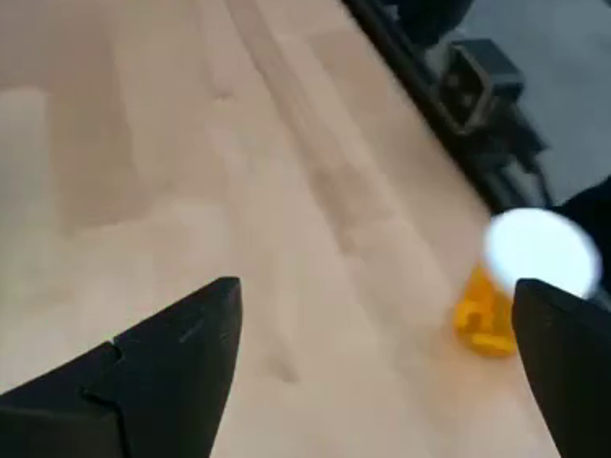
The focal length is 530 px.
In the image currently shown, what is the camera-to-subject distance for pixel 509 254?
21.7 cm

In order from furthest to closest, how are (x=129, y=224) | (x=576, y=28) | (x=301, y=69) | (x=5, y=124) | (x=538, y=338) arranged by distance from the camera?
(x=576, y=28) → (x=301, y=69) → (x=5, y=124) → (x=129, y=224) → (x=538, y=338)

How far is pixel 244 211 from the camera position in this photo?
30.2 centimetres

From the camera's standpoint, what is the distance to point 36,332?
0.250m

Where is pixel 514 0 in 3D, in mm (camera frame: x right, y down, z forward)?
(855, -935, 2100)

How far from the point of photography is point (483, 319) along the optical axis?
0.257 metres

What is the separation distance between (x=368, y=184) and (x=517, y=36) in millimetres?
1914

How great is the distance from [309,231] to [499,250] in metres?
0.112

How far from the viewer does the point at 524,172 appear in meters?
0.323

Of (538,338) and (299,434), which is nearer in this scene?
(538,338)

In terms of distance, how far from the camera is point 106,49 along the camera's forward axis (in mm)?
378

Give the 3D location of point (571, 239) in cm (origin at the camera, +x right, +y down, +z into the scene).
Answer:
(11.5, 0.4, 22.5)

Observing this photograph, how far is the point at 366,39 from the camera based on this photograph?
415 mm

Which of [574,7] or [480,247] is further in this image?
[574,7]

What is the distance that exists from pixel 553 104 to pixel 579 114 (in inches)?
3.39

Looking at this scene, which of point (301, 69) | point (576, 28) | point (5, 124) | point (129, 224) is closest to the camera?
point (129, 224)

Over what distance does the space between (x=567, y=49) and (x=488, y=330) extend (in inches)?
78.92

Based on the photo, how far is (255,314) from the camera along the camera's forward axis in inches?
10.42

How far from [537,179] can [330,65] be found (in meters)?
0.170

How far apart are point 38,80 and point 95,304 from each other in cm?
18.2

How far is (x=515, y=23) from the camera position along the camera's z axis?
6.535ft

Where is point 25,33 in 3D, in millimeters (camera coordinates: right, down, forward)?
(-205, -144, 382)

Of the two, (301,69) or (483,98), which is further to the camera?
(301,69)
